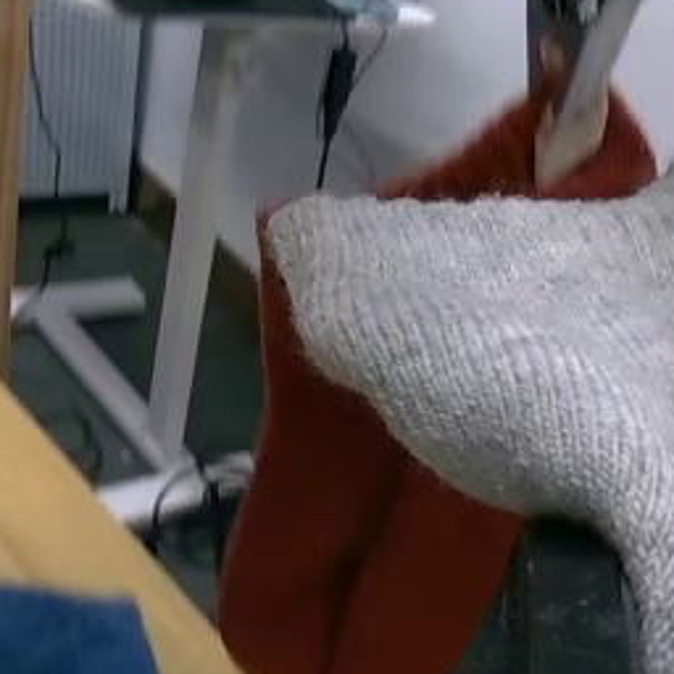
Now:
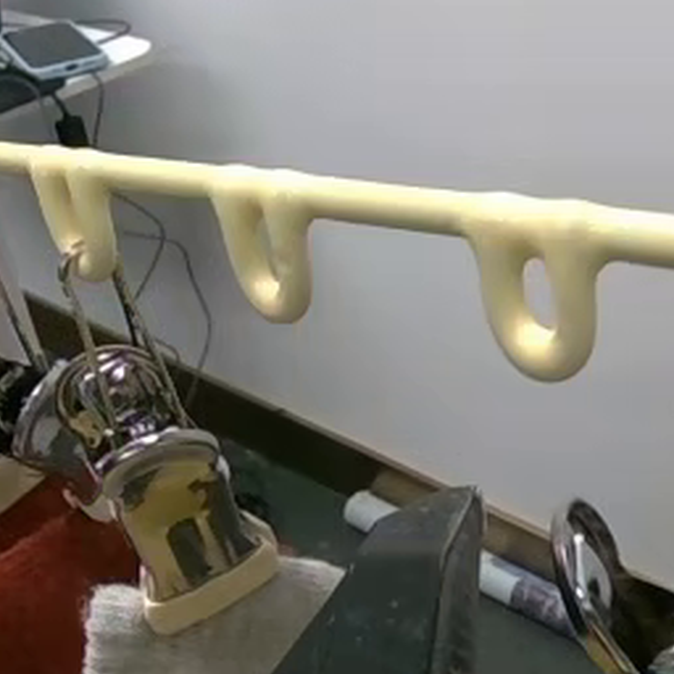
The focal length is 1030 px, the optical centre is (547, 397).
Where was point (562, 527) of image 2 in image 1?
moved
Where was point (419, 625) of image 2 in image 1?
on the gripper
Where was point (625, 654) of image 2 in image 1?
on the gripper
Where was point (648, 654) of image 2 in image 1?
on the gripper
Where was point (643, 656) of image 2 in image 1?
on the gripper
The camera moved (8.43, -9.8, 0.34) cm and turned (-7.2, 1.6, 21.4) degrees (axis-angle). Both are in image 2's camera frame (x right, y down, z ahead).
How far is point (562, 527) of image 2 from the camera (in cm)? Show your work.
In image 1: it moved, so can't triangulate
Depth ≈ 9.7 cm
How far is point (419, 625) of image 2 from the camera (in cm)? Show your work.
In image 1: it moves with the camera, so can't triangulate
Depth ≈ 7.4 cm
